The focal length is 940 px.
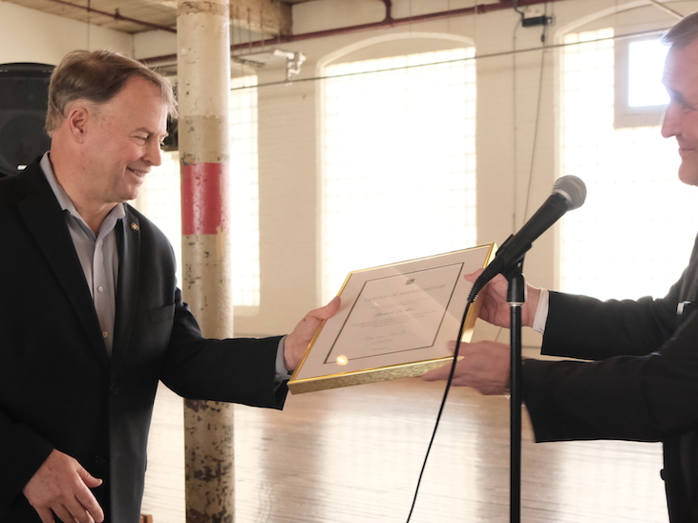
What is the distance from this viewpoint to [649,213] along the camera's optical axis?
9.96 m

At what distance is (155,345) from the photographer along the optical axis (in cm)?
210

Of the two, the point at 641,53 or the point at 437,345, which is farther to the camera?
the point at 641,53

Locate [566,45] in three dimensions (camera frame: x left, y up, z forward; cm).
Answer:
(-239, 237, 1030)

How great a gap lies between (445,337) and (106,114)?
33.3 inches

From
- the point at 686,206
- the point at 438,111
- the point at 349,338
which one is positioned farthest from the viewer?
the point at 438,111

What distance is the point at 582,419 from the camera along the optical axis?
5.36 ft

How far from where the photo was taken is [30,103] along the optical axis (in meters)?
4.54

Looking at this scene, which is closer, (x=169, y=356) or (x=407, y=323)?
(x=407, y=323)

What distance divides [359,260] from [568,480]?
259 inches

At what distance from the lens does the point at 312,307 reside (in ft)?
41.3

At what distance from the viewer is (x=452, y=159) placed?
451 inches

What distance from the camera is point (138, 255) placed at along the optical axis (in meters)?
2.08

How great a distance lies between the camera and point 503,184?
428 inches

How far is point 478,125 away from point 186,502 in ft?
27.8

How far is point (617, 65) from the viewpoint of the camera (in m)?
10.1

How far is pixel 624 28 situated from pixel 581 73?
0.68 m

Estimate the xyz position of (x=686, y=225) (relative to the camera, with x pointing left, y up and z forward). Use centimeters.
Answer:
(-353, 37, 971)

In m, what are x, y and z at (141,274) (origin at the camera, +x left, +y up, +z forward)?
(0.46, -0.03, 2.08)

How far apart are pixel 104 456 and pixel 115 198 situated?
54cm

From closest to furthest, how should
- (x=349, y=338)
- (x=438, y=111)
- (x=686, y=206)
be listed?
1. (x=349, y=338)
2. (x=686, y=206)
3. (x=438, y=111)

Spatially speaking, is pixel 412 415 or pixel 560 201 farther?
pixel 412 415

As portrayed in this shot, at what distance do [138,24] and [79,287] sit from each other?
12.8 metres
